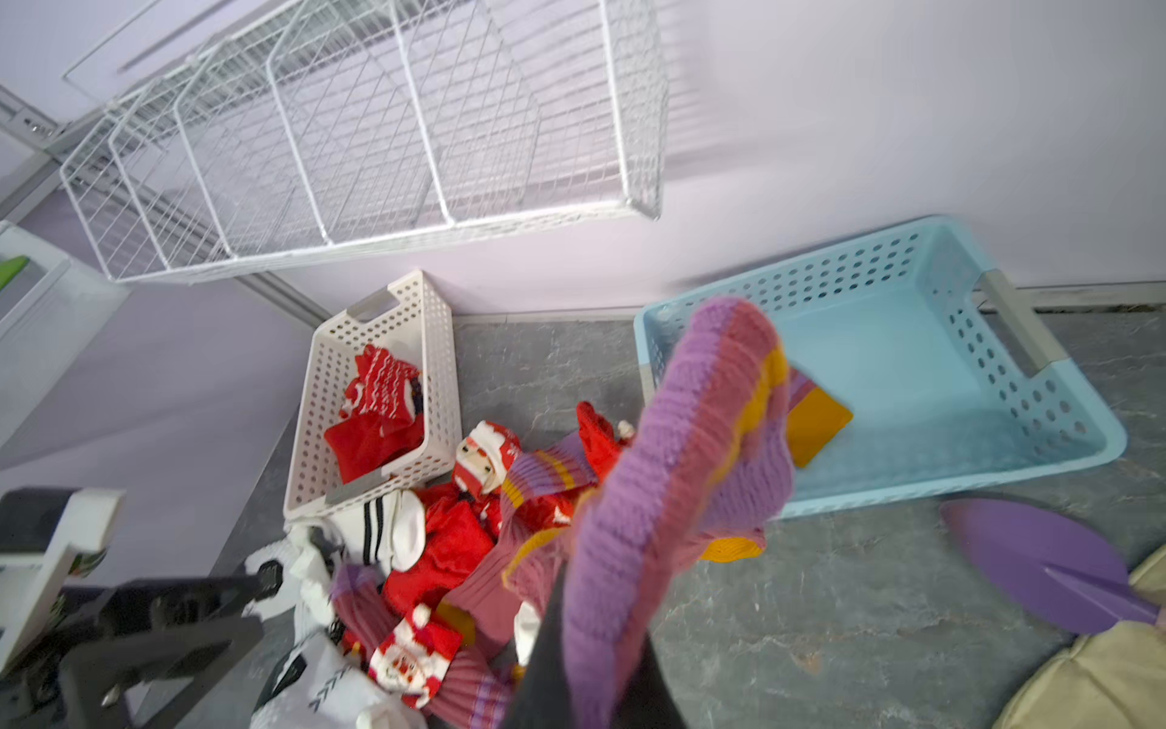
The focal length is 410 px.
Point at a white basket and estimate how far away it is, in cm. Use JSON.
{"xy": [398, 327], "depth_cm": 66.7}
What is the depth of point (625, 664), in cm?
6.4
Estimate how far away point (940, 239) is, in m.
0.358
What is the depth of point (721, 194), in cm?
37.2
